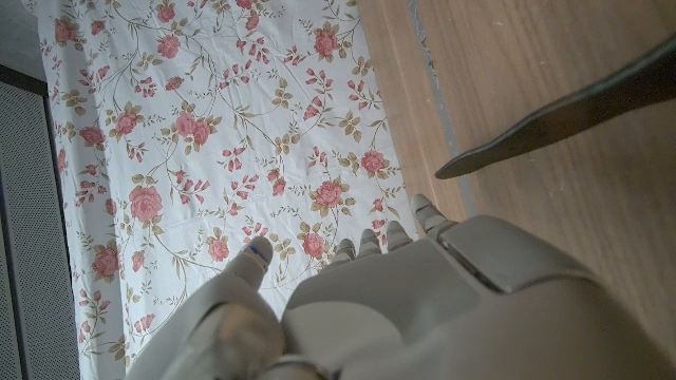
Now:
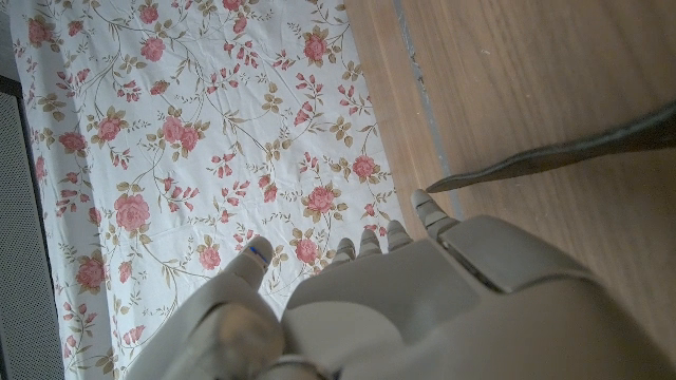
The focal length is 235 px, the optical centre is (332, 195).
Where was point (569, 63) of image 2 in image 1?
[587, 19]
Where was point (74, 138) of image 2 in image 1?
[93, 132]
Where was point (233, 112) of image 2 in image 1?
[245, 107]
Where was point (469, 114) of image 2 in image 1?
[480, 93]
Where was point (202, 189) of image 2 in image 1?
[212, 182]
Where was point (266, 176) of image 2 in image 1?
[275, 170]
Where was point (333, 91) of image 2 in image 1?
[342, 86]
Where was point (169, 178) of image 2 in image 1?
[181, 171]
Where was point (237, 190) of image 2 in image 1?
[246, 184]
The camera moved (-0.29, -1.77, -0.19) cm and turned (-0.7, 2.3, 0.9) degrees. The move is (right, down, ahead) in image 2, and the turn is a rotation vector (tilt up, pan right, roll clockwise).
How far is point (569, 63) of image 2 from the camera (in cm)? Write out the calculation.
Match in image 1: (587, 19)
Lens distortion: small, but non-square pixels can throw off triangulation
Depth by eye ≈ 10.7 cm
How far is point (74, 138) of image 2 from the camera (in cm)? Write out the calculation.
Match in image 1: (93, 132)
Lens distortion: small
Corrected for the turn = (93, 132) rotated by (0.7, -2.3, -0.9) degrees = (71, 130)
Shift in y = 130 − 138 = -8 px, too small to triangulate
Depth by eye ≈ 60.5 cm
